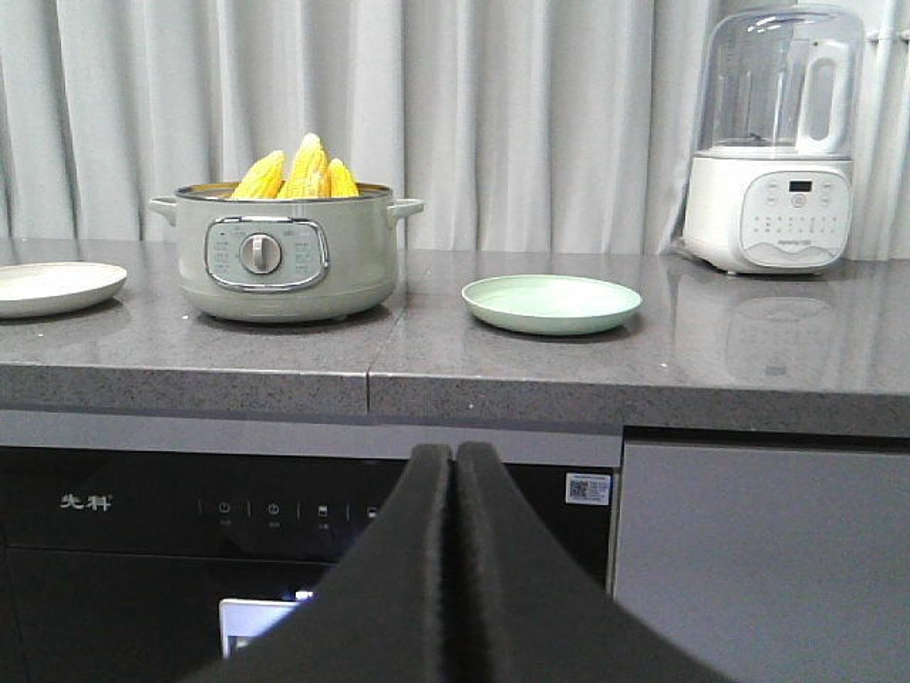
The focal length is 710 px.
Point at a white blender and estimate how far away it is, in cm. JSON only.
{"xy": [772, 143], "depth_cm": 101.5}
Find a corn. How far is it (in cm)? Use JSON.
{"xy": [296, 172], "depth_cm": 80.7}
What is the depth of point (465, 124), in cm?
115.8
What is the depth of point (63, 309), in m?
0.77
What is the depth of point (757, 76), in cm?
102.7
